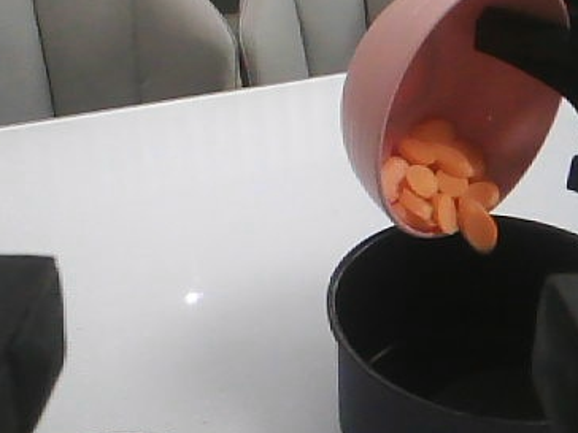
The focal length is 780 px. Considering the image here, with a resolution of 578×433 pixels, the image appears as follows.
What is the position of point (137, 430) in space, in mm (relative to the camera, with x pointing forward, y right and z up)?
(463, -86, -121)

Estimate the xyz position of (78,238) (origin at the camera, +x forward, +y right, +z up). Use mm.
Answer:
(637, -168, -17)

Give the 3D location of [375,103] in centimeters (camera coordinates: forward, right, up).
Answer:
(34.5, 3.9, 5.0)

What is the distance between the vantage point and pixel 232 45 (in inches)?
40.45

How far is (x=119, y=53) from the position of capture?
105.1 cm

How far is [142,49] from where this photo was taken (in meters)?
1.047

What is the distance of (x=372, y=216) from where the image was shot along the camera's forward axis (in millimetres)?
646

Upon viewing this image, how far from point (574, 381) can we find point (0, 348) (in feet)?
0.225

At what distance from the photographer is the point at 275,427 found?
458 millimetres

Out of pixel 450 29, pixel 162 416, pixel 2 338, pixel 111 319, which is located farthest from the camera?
pixel 111 319

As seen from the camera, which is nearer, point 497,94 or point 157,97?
point 497,94

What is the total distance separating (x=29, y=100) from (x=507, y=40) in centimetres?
80.6

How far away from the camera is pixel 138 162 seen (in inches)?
29.29

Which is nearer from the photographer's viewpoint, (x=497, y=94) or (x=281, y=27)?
(x=497, y=94)

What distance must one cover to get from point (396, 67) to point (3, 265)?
0.258 meters

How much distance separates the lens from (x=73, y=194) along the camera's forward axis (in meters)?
0.699

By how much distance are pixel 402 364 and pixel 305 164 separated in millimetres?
285

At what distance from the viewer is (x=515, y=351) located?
496 mm

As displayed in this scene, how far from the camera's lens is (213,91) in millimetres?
1041

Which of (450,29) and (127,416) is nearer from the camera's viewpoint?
(450,29)

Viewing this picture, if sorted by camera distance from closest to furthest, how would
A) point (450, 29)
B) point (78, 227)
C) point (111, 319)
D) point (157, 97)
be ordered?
1. point (450, 29)
2. point (111, 319)
3. point (78, 227)
4. point (157, 97)

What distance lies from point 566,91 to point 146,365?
11.90 inches

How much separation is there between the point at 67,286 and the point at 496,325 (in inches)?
11.95
